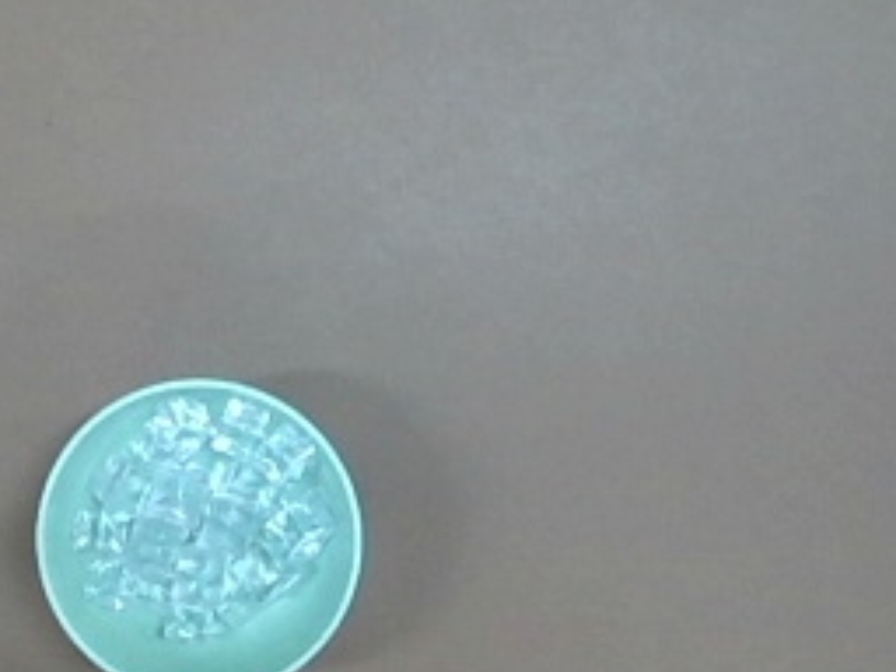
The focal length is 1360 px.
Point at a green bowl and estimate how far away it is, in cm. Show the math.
Pixel: (194, 670)
Edge pixels: (36, 539), (362, 539)
Size in pixels = 362 − 36 = 326 px
True size ≈ 13.6 cm
Depth = focal length × true size ÷ size in pixels = 1360 × 13.6 ÷ 326 = 56.7 cm
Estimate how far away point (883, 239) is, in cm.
59.5
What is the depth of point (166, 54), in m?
0.59
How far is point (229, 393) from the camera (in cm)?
56.7
